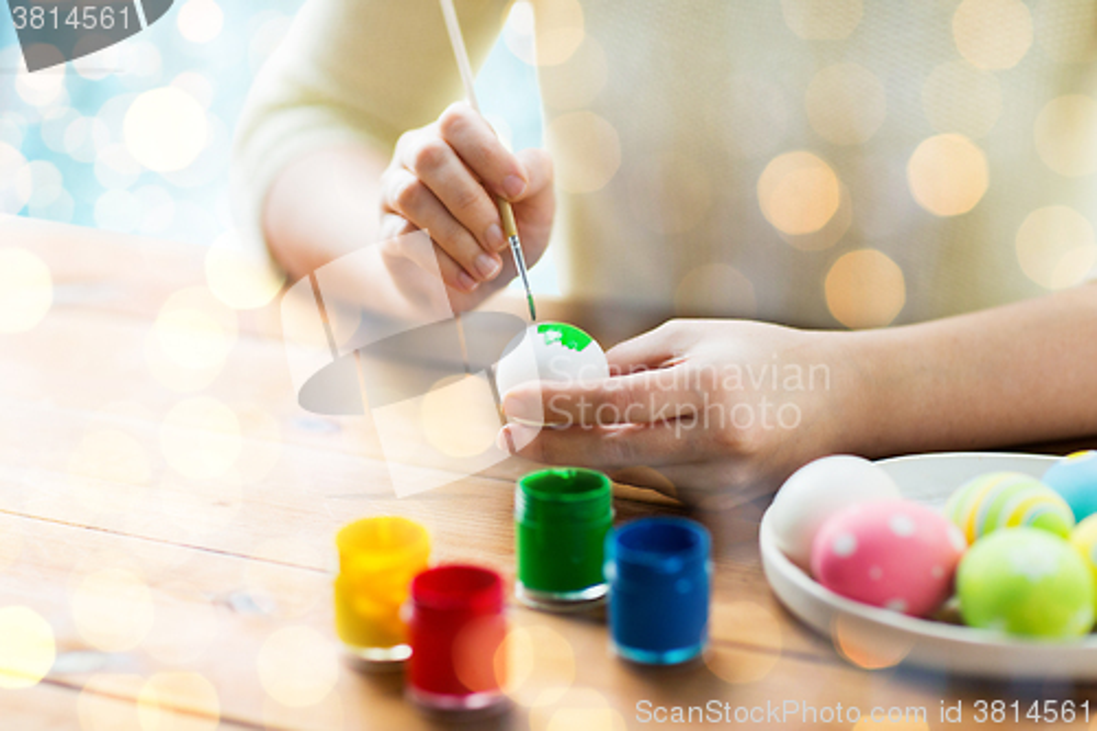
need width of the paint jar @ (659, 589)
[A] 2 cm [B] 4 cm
B

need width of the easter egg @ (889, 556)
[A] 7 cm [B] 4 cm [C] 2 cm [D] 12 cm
B

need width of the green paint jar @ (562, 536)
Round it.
4 cm.

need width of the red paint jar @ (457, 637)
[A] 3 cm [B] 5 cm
A

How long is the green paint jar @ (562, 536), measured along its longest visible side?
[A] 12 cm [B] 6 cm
B

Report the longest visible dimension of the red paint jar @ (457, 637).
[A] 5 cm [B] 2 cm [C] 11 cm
A

